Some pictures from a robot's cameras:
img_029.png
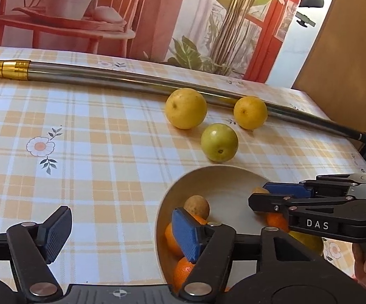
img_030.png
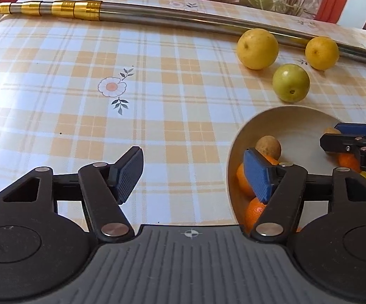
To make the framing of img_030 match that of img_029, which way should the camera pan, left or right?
Right.
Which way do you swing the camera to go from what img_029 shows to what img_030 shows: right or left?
Left.
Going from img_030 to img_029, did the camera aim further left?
No.
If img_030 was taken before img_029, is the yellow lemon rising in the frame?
No.
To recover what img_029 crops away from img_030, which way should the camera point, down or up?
Down.
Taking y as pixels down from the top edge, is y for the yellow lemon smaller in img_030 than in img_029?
Yes.
